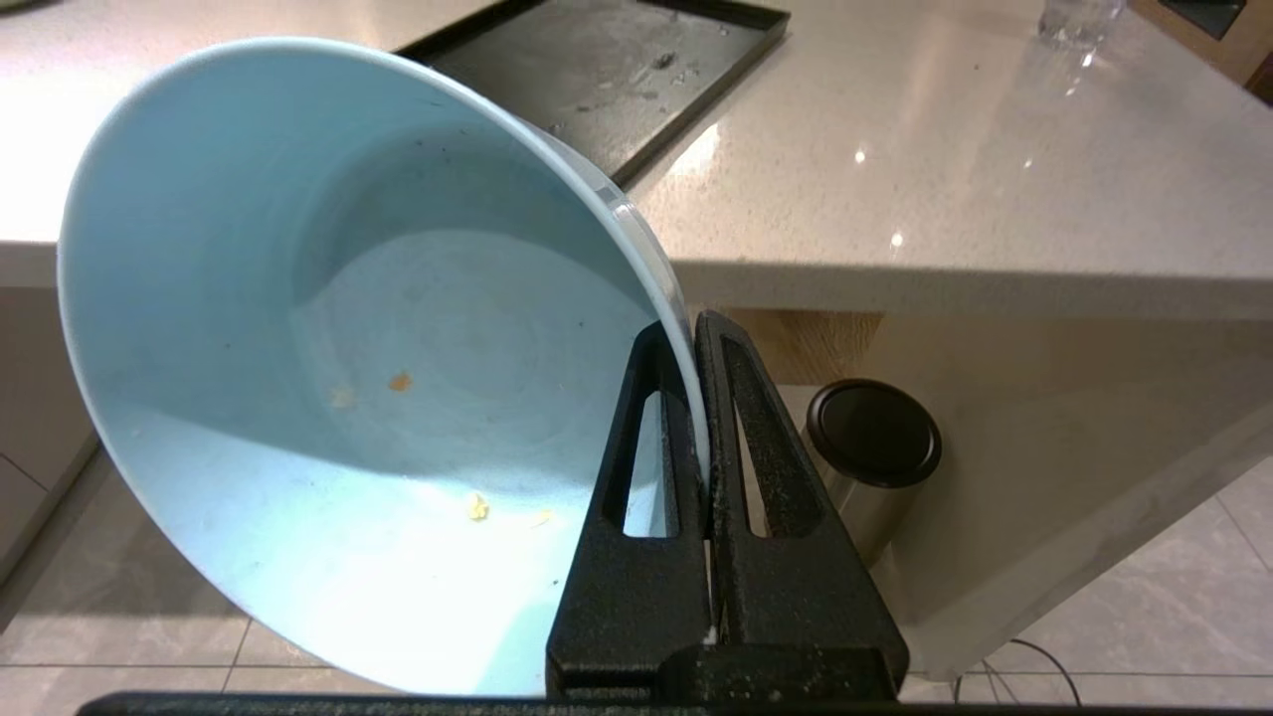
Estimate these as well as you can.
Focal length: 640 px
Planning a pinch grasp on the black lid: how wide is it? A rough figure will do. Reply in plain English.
20 centimetres, roughly.
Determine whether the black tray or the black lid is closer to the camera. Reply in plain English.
The closer one is the black tray.
